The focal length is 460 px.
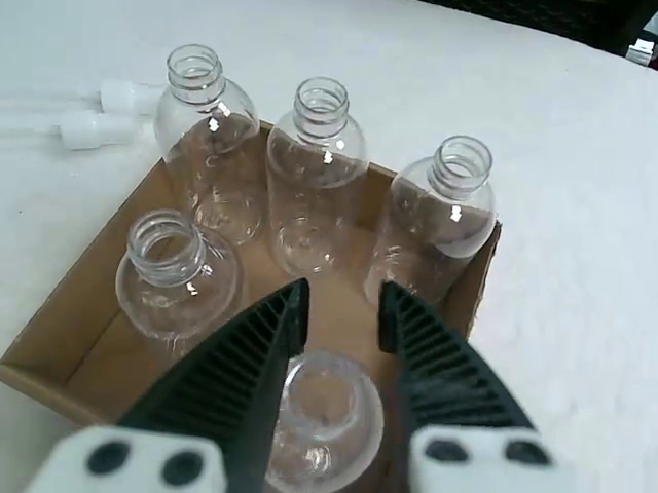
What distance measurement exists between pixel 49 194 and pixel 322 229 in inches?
7.81

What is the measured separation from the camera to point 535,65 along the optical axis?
1.545 feet

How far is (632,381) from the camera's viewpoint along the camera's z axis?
319 millimetres

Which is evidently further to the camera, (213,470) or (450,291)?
(450,291)

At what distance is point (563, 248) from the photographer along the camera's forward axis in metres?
0.361

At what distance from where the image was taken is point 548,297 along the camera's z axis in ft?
1.126

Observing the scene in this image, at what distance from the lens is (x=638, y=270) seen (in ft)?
1.195

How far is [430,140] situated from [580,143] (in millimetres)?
137

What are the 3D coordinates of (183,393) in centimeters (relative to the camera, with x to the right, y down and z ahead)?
(-3.0, 2.9, 9.2)

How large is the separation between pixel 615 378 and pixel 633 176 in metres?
0.185

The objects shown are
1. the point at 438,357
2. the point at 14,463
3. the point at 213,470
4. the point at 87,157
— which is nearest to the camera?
the point at 213,470

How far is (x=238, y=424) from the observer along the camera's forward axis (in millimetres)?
87

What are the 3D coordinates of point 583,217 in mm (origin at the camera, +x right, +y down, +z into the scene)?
(199, -24, 376)

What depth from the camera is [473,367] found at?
100 mm

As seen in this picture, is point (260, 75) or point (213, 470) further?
point (260, 75)

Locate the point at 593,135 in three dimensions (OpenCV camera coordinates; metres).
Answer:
(0.235, -0.102, 0.425)

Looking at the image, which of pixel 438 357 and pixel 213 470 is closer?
pixel 213 470

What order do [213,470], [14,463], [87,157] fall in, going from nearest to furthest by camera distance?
1. [213,470]
2. [14,463]
3. [87,157]

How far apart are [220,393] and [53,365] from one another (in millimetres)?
218

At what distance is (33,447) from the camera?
0.247 meters

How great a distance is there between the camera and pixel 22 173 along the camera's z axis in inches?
13.16

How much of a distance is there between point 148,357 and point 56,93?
0.788 ft

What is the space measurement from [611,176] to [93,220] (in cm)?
41.4
